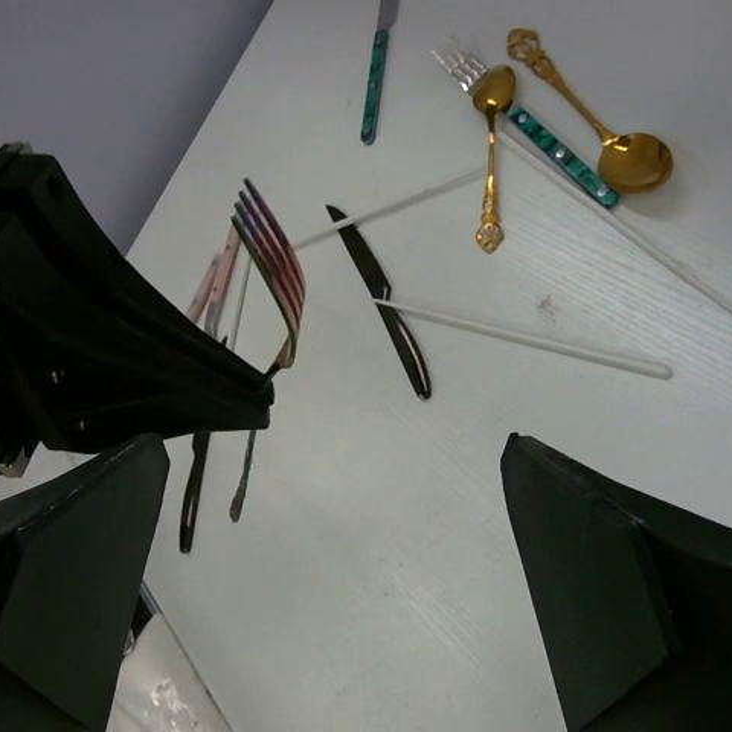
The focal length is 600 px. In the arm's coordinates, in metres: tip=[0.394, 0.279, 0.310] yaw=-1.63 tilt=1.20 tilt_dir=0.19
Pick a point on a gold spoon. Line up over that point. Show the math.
Gold spoon: pixel (496, 87)
Spot straight below the gripper: (586, 500)
Gap right in the picture ≈ -0.028 m
Gap up in the picture ≈ 0.325 m
Picture right, in the arm's axes = (cos(yaw), sin(yaw)) = (cos(-1.63), sin(-1.63)) = (-0.059, -0.998)
Picture up, in the arm's axes = (-sin(yaw), cos(yaw)) = (0.998, -0.059)
Move = gap right × picture right + gap up × picture up = -0.028 × (-0.059, -0.998) + 0.325 × (0.998, -0.059) = (0.326, 0.009) m
Target = tip + move = (0.394, 0.279) + (0.326, 0.009) = (0.720, 0.288) m
Distance to move = √(0.326² + 0.009²) = 0.326 m
Lined up already (within 0.02 m)? 0.326 ≥ 0.02, so no
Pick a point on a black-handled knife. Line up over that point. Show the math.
Black-handled knife: pixel (374, 278)
Spot straight below the gripper: (586, 500)
Gap right in the picture ≈ -0.153 m
Gap up in the picture ≈ 0.193 m
Picture right, in the arm's axes = (cos(yaw), sin(yaw)) = (cos(-1.63), sin(-1.63)) = (-0.059, -0.998)
Picture up, in the arm's axes = (-sin(yaw), cos(yaw)) = (0.998, -0.059)
Move = gap right × picture right + gap up × picture up = -0.153 × (-0.059, -0.998) + 0.193 × (0.998, -0.059) = (0.202, 0.141) m
Target = tip + move = (0.394, 0.279) + (0.202, 0.141) = (0.596, 0.420) m
Distance to move = √(0.202² + 0.141²) = 0.246 m
Lined up already (within 0.02 m)? 0.246 ≥ 0.02, so no
